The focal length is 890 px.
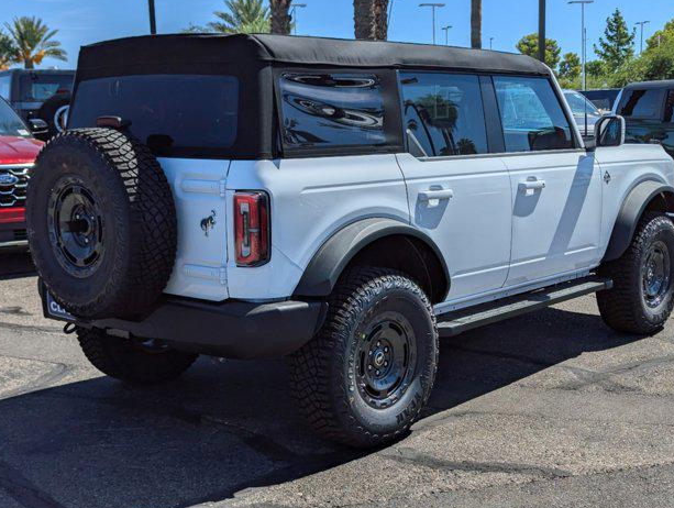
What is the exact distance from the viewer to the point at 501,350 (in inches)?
236

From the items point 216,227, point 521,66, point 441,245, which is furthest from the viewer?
point 521,66

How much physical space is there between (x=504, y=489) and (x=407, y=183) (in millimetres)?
1524

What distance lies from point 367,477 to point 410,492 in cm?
24

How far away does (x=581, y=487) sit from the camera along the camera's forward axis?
3775 mm

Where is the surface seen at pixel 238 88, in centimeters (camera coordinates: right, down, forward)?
(-44, -73, 396)

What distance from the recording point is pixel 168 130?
4185 millimetres

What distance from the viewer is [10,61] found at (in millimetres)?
64487

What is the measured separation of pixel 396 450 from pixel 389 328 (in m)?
0.58

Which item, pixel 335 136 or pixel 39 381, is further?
pixel 39 381

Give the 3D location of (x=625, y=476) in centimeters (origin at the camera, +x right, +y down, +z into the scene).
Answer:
(126, 97, 389)

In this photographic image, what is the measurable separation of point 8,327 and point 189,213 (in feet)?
11.5

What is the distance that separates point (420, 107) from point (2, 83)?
47.8 ft

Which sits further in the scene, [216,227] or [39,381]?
[39,381]

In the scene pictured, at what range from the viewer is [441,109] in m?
4.80

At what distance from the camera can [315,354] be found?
3954mm

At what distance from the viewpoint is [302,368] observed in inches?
157

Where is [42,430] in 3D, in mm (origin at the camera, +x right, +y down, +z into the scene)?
(-1504, 900, 4559)

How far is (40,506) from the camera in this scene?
3.66 m

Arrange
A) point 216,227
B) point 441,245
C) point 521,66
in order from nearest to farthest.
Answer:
point 216,227
point 441,245
point 521,66

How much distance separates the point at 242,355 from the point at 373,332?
0.70 metres

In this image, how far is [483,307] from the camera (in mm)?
5068

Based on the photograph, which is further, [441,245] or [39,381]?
[39,381]
